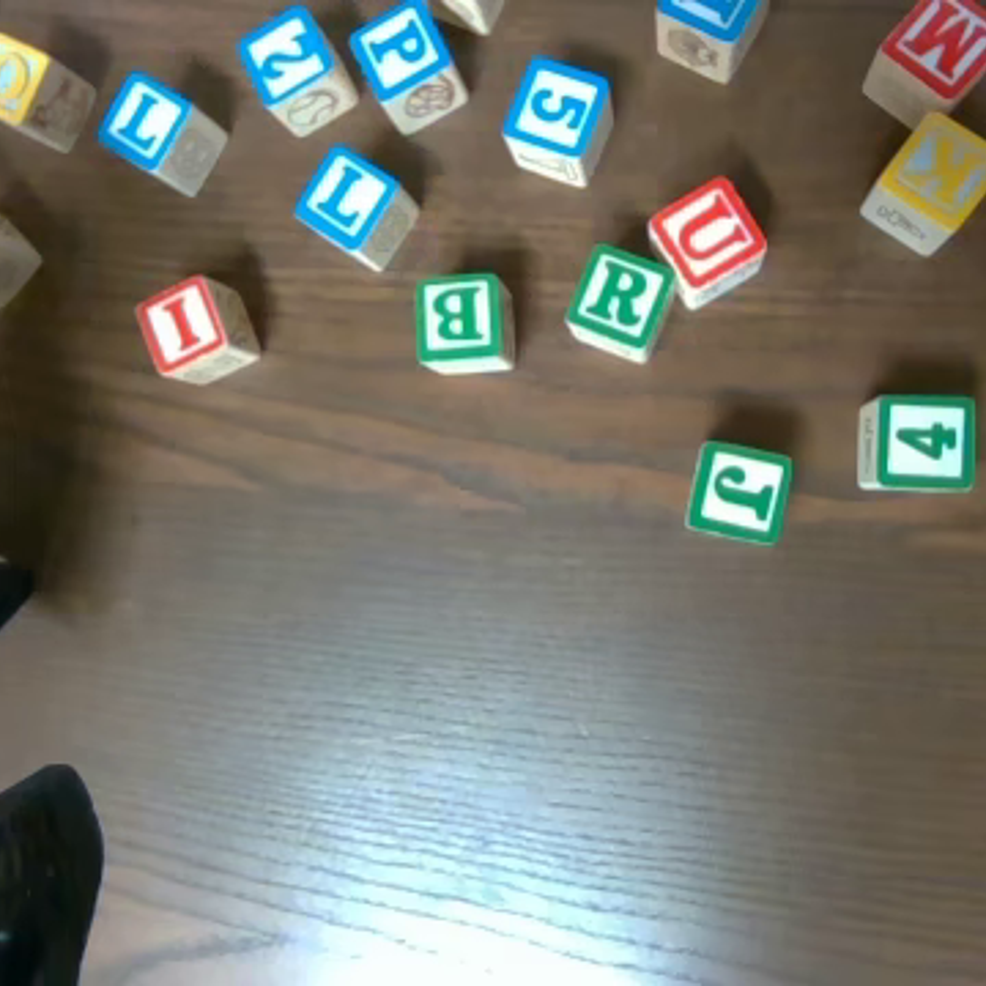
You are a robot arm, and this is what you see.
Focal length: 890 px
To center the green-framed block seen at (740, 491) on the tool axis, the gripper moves 7.3 cm right and 5.3 cm down.
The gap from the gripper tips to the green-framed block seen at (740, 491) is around 21.8 cm.
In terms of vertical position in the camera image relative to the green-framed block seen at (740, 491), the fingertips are further down.
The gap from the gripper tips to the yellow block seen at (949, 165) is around 27.5 cm.
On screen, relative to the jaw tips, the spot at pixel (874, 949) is lower.
